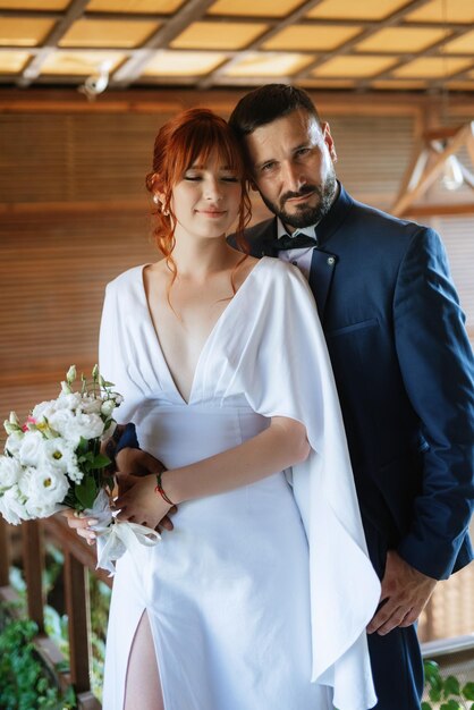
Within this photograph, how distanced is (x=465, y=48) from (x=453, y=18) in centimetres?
88

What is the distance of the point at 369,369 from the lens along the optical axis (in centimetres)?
182

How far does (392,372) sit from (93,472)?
24.8 inches

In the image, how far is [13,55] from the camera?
6082 millimetres

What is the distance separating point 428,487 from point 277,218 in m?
0.69

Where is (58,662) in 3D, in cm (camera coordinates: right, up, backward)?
(-74, -127, -373)

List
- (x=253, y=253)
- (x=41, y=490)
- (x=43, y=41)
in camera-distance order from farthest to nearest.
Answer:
(x=43, y=41) > (x=253, y=253) > (x=41, y=490)

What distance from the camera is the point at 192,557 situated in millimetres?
1787

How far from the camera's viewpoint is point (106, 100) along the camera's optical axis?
720 cm

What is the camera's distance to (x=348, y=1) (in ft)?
17.7

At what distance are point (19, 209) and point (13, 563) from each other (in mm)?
2814

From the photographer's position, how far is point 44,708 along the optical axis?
133 inches

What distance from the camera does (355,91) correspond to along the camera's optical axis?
7973 millimetres

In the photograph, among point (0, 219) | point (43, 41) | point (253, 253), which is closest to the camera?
point (253, 253)

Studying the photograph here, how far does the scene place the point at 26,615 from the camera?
4402mm

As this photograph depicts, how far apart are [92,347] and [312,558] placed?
231 inches

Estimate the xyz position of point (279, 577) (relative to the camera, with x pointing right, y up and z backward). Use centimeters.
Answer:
(9, -45, -181)

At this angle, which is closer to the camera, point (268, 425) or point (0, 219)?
point (268, 425)

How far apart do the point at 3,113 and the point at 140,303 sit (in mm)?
5621

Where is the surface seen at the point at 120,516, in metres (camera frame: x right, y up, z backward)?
(-0.22, -0.31, -1.73)

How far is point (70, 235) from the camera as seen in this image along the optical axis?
7.41m

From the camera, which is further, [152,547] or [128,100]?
[128,100]

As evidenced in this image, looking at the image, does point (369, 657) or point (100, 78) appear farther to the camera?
point (100, 78)
